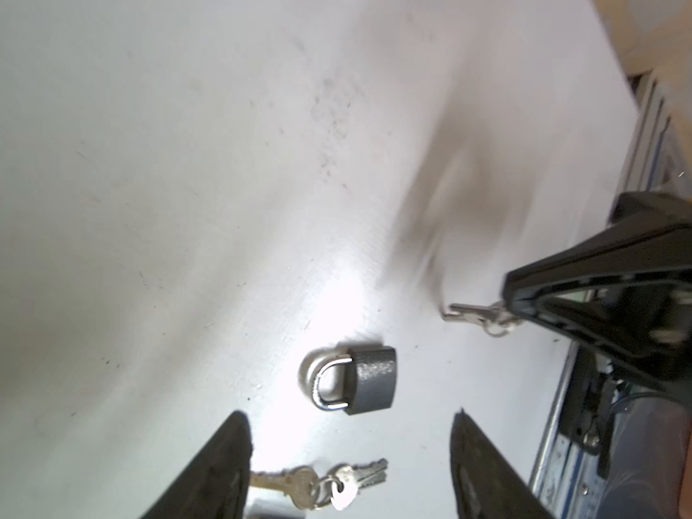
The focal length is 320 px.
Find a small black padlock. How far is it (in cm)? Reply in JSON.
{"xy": [371, 365], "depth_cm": 17.1}
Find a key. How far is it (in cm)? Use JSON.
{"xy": [298, 484], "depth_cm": 16.1}
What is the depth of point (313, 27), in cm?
16.2
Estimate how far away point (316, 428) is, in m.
0.167
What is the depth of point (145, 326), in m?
0.128
